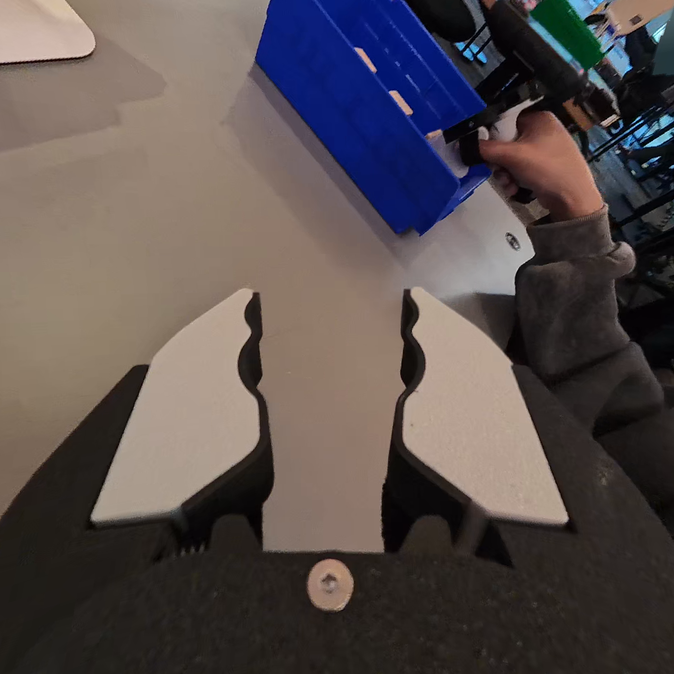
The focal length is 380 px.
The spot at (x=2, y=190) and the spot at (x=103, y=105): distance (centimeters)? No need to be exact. 12 centimeters.
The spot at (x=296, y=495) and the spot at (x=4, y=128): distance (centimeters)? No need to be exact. 32 centimeters.
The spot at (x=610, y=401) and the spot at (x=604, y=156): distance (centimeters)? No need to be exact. 555 centimeters.
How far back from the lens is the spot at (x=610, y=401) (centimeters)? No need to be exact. 46 centimeters.
